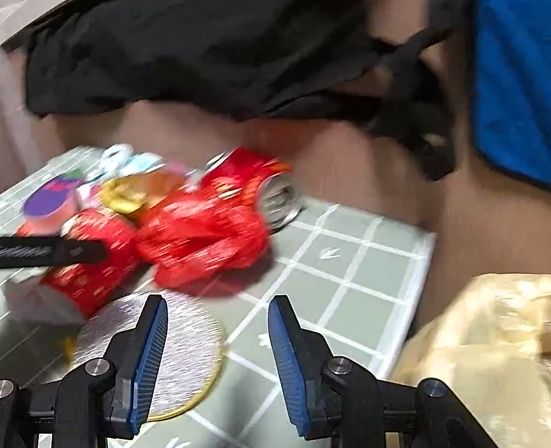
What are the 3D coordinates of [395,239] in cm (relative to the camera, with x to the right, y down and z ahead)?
(11.3, 1.5, 29.2)

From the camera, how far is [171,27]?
28.4 centimetres

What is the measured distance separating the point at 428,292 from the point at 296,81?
0.260 metres

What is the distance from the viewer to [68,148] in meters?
0.608

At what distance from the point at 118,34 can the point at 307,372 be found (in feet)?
1.383

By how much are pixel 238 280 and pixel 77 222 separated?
14.5 cm

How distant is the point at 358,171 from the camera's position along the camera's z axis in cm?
31.4

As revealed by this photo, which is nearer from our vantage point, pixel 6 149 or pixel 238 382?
pixel 238 382

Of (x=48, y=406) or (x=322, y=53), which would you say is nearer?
(x=48, y=406)

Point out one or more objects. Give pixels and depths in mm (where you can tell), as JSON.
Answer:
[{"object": "silver round lid", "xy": [190, 337], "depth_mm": 209}, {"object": "yellowish plastic bag", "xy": [523, 385]}, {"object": "cup", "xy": [91, 262], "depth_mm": 206}]

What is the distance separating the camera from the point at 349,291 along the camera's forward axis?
0.832ft

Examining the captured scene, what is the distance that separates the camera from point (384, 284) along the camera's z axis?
0.256 meters

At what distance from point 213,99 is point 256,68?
6.1 centimetres

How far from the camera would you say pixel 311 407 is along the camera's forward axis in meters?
0.071

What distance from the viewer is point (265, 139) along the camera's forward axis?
0.350m

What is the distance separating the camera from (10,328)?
21.4 centimetres

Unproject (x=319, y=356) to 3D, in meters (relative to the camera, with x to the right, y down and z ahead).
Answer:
(0.014, 0.037, 0.088)

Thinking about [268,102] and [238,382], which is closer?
[238,382]
